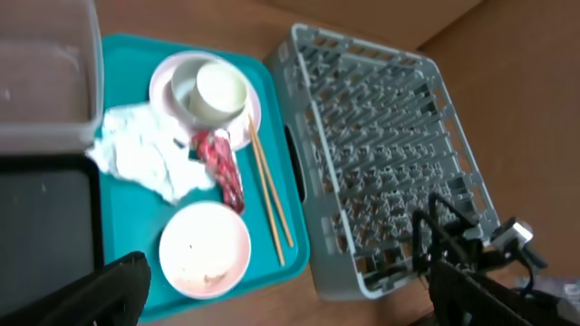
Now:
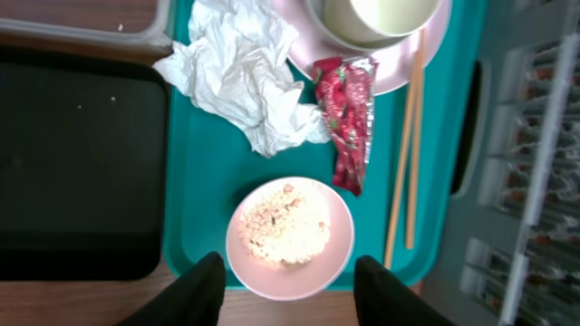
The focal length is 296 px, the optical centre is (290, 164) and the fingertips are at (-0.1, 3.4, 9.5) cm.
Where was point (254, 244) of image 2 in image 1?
[181, 271]
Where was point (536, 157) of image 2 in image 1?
[327, 162]
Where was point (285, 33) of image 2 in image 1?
[170, 123]
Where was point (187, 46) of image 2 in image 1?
[104, 140]
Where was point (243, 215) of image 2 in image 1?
[166, 249]
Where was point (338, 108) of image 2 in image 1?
[214, 159]
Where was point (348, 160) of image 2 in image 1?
[230, 189]
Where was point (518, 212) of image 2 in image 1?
[332, 188]
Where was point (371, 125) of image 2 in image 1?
[237, 167]
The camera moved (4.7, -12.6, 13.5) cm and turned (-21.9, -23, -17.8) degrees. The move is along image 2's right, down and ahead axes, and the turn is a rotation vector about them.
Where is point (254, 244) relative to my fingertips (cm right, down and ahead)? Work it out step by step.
In image 1: (181, 271)
Lens distortion: small
Without the rotation = (181, 271) rotated by (21.9, 23, 17.8) degrees = (298, 134)
Disparity in y = 134 - 244 = -110 px
Pixels from centre = 134 - 164 = -30 px
Depth = (focal length * move down - pixels from centre * move ahead) / disparity = (296 * (-12.6) - (-30) * 13.5) / (-110) = (-3729.6 - (-405)) / (-110) = -3324.6 / (-110) = 30.2 cm
Right of the camera ≈ -3.8 cm
Down from the camera ≈ 8.3 cm
Offset = (right, down, depth) - fingertips = (-3.8, 8.3, 30.2) - (-0.1, 3.4, 9.5) = (-3.7, 4.9, 20.7) cm
Between the fingers? no
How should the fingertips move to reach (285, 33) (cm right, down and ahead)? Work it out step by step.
In image 1: (170, 123)
Lens distortion: small
Without the rotation = (170, 123) rotated by (21.9, 23, 17.8) degrees = (324, -18)
Disparity in y = -18 - 33 = -51 px
Pixels from centre = -18 - 164 = -182 px
Depth = (focal length * move down - pixels from centre * move ahead) / disparity = (296 * (-12.6) - (-182) * 13.5) / (-51) = (-3729.6 - (-2457)) / (-51) = -1272.6 / (-51) = 25.0 cm
Right of the camera = (x - centre x) * depth / focal length = (285 - 290) * 25.0 / 296 = -0.4 cm
Down from the camera = (y - centre y) * depth / focal length = (33 - 164) * 25.0 / 296 = -11.1 cm
Offset = (right, down, depth) - fingertips = (-0.4, -11.1, 25.0) - (-0.1, 3.4, 9.5) = (-0.3, -14.5, 15.5) cm
Between the fingers? no
